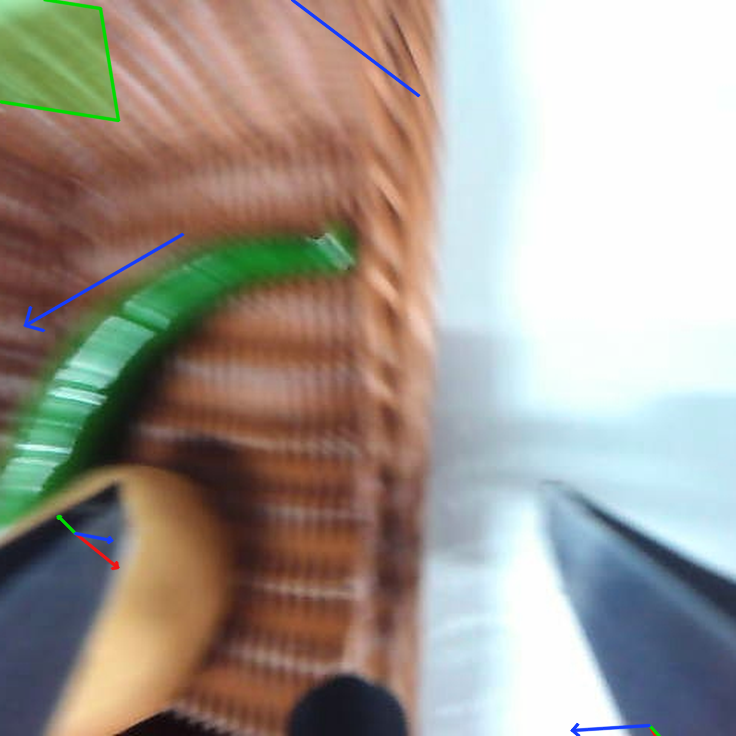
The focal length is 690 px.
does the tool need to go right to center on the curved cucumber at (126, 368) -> nope
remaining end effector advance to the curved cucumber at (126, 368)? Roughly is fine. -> ~106 mm
